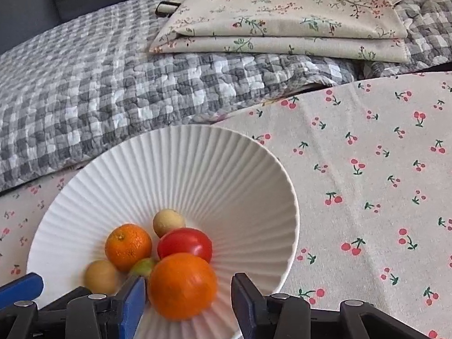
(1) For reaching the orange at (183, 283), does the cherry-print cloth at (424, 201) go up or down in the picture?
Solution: down
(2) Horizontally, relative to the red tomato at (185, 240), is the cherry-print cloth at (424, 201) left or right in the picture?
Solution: right
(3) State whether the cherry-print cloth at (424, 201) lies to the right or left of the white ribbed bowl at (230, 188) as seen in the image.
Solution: right
